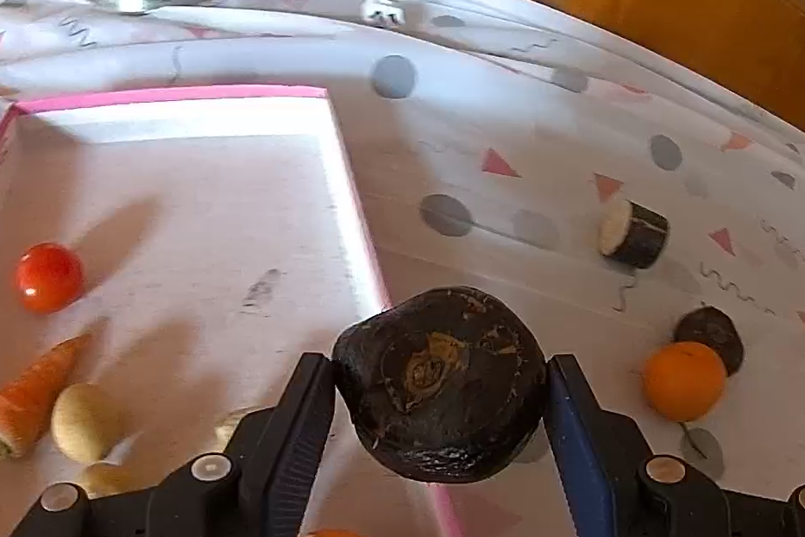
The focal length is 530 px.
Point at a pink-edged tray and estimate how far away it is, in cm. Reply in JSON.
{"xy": [289, 200], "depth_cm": 25.6}
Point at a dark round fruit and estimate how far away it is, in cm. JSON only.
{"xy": [438, 385], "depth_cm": 10.4}
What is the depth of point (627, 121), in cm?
38.9
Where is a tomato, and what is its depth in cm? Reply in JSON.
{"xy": [48, 277], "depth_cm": 16.8}
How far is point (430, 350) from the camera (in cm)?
10.8
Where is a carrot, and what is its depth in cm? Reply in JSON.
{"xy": [31, 394], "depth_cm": 14.1}
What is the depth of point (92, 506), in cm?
6.5
